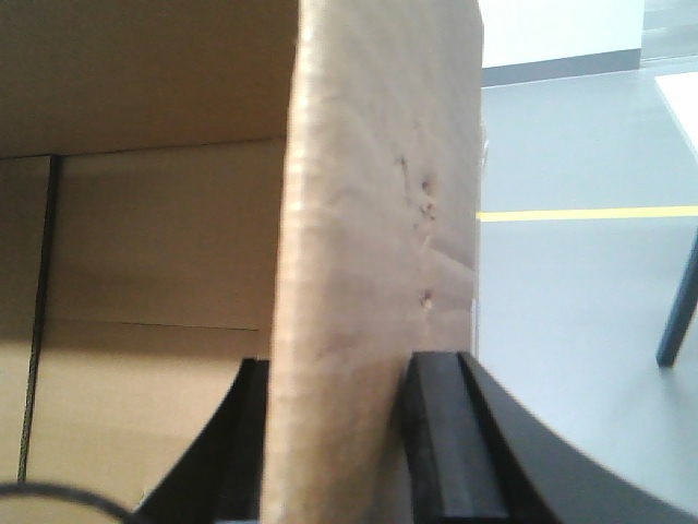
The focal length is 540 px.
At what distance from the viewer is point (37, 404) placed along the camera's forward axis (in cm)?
39.5

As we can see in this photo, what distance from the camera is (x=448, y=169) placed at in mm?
168

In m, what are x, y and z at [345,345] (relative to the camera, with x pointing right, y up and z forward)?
(-0.001, -0.016, 0.084)

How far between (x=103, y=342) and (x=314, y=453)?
359 mm

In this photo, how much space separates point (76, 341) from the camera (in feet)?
1.308

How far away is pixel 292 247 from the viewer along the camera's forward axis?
8.0 cm

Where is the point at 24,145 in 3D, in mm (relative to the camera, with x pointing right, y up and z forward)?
(-236, 72, 397)

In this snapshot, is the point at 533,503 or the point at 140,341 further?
the point at 140,341

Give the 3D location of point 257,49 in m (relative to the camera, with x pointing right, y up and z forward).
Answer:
(-0.037, 0.080, 0.223)

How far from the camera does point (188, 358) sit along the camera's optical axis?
362 mm

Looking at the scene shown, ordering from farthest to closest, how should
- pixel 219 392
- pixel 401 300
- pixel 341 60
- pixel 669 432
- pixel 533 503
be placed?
pixel 669 432 → pixel 219 392 → pixel 401 300 → pixel 341 60 → pixel 533 503

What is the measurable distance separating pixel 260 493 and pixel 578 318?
1.309 meters

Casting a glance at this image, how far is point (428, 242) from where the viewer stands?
144mm

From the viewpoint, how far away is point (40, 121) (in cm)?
34.1

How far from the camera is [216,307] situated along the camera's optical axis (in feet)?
1.188

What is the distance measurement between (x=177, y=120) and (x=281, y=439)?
0.286 metres

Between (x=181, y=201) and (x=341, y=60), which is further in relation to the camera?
(x=181, y=201)

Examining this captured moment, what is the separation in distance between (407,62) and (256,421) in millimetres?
83

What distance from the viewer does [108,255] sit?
400 millimetres

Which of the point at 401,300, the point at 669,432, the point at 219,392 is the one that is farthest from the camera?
the point at 669,432

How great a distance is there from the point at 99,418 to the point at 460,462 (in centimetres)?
36.0

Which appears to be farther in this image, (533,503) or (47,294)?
(47,294)
